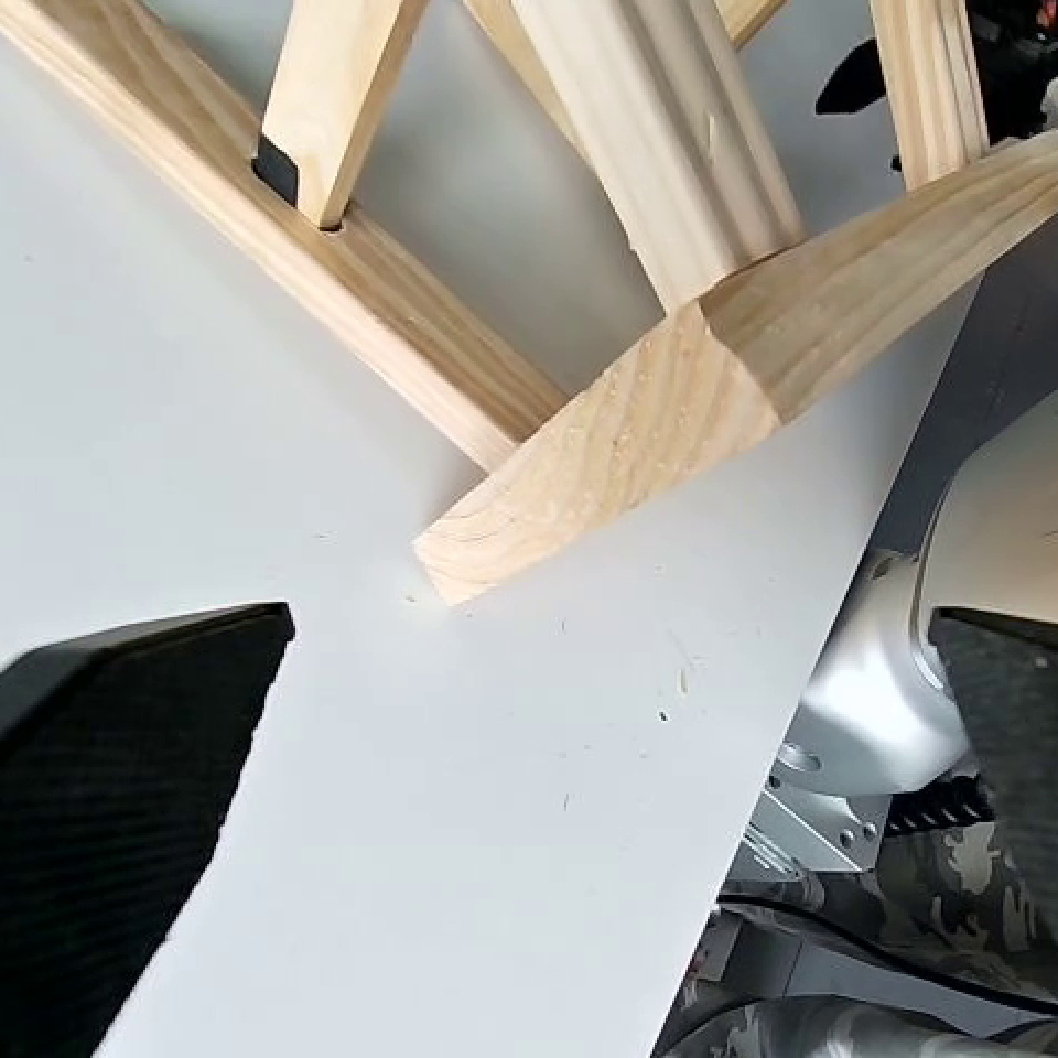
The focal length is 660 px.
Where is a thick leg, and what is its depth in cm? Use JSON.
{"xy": [743, 358], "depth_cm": 10.3}
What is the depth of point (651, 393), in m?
0.118
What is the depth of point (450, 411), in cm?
21.5
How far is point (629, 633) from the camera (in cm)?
24.3
